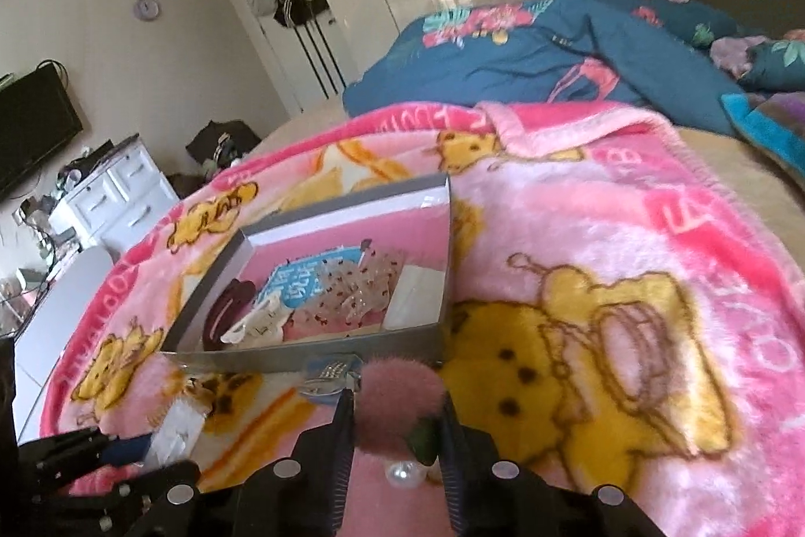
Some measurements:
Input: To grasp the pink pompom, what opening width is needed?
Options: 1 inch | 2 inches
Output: 1 inch
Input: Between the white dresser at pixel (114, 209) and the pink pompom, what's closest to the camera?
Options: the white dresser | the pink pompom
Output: the pink pompom
